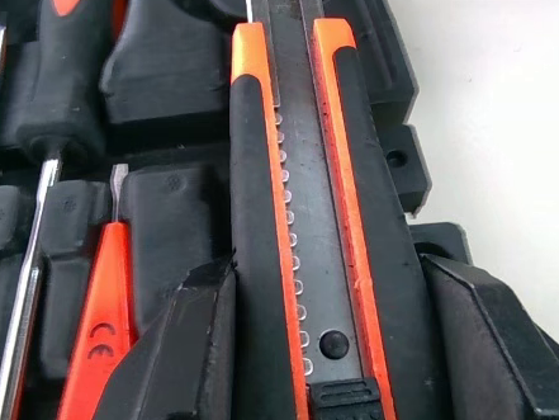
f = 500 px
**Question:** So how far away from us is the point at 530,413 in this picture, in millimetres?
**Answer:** The camera is 54 mm from the point at 530,413.

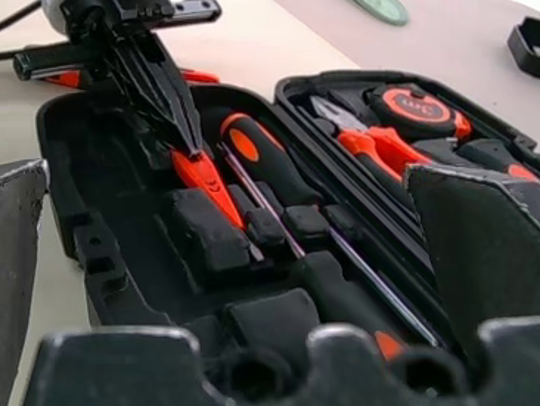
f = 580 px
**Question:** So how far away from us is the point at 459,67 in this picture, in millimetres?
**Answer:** The camera is 587 mm from the point at 459,67.

